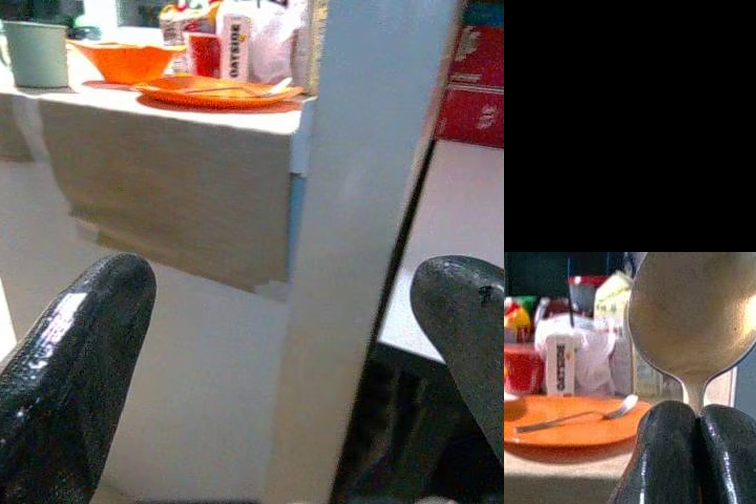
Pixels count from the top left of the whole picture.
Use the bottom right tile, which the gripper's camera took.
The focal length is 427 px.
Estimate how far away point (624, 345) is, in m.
0.733
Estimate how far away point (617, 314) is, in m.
0.733
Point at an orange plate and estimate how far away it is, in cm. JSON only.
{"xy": [568, 424], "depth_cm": 57.0}
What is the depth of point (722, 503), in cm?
6.6
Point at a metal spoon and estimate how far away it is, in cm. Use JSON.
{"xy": [700, 301], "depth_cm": 13.3}
